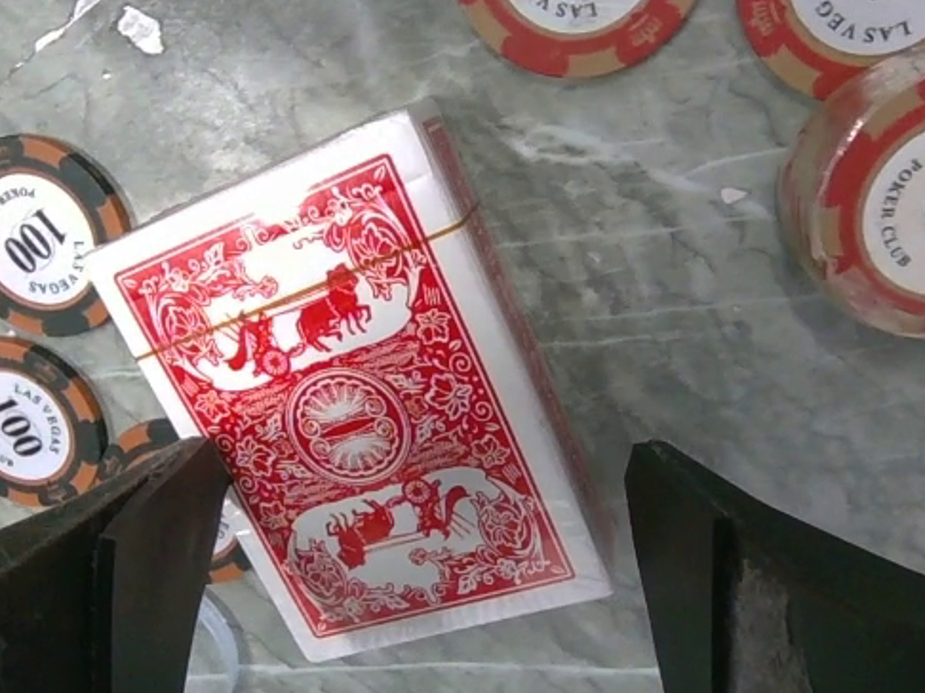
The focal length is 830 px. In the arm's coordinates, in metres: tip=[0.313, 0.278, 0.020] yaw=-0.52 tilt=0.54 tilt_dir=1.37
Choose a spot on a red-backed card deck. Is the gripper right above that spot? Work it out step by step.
Red-backed card deck: pixel (347, 374)
Where the gripper would land: (422, 455)
Gap right in the picture ≈ -0.012 m
Gap up in the picture ≈ 0.017 m
Picture right, in the arm's axes = (cos(yaw), sin(yaw)) = (cos(-0.52), sin(-0.52)) = (0.868, -0.497)
Picture up, in the arm's axes = (-sin(yaw), cos(yaw)) = (0.497, 0.868)
Move = gap right · picture right + gap up · picture up = -0.012 · (0.868, -0.497) + 0.017 · (0.497, 0.868) = (-0.002, 0.021) m
New position = tip + move = (0.313, 0.278) + (-0.002, 0.021) = (0.311, 0.299) m
Length of the move = √((-0.002)² + 0.021²) = 0.021 m
Lined up (within 0.02 m)? 0.021 ≥ 0.02, so no
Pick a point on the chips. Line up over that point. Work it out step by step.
Chips: pixel (29, 237)
Where the gripper would land: (422, 455)
Gap right in the picture ≈ -0.082 m
Gap up in the picture ≈ 0.034 m
Picture right, in the arm's axes = (cos(yaw), sin(yaw)) = (cos(-0.52), sin(-0.52)) = (0.868, -0.497)
Picture up, in the arm's axes = (-sin(yaw), cos(yaw)) = (0.497, 0.868)
Move = gap right · picture right + gap up · picture up = -0.082 · (0.868, -0.497) + 0.034 · (0.497, 0.868) = (-0.054, 0.070) m
New position = tip + move = (0.313, 0.278) + (-0.054, 0.070) = (0.259, 0.348) m
Length of the move = √((-0.054)² + 0.070²) = 0.088 m
Lined up before moving (within 0.02 m)? 0.088 ≥ 0.02, so no
